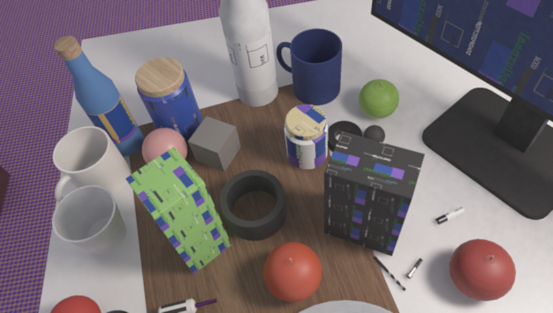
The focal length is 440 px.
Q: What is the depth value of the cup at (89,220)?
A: Roughly 68.7 cm.
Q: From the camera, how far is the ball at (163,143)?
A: The camera is 69.0 cm from the ball at (163,143).
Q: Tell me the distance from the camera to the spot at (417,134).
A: Maybe 74.2 cm.
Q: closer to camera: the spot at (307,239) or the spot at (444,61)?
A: Looks like the spot at (307,239).
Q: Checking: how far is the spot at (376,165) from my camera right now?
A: About 51.3 cm.
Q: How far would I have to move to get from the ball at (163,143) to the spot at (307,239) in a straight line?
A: approx 26.8 cm
